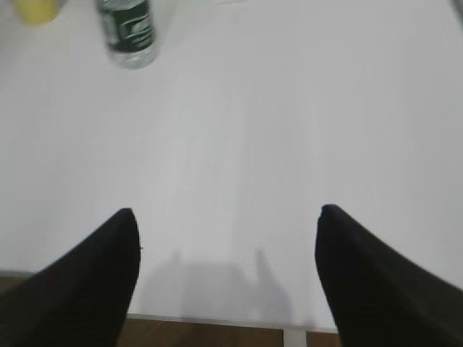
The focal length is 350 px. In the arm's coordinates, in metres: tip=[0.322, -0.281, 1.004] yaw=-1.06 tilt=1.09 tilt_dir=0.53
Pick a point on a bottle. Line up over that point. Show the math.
Bottle: pixel (129, 30)
Where the gripper would land: (236, 344)
Gap right in the picture ≈ -0.106 m
Gap up in the picture ≈ 0.293 m
Picture right, in the arm's axes = (cos(yaw), sin(yaw)) = (cos(-1.06), sin(-1.06)) = (0.489, -0.872)
Picture up, in the arm's axes = (-sin(yaw), cos(yaw)) = (0.872, 0.489)
Move = gap right × picture right + gap up × picture up = -0.106 × (0.489, -0.872) + 0.293 × (0.872, 0.489) = (0.204, 0.236) m
Target = tip + move = (0.322, -0.281) + (0.204, 0.236) = (0.526, -0.045) m
Length of the move = √(0.204² + 0.236²) = 0.312 m
Already lined up (within 0.02 m)? 0.312 ≥ 0.02, so no
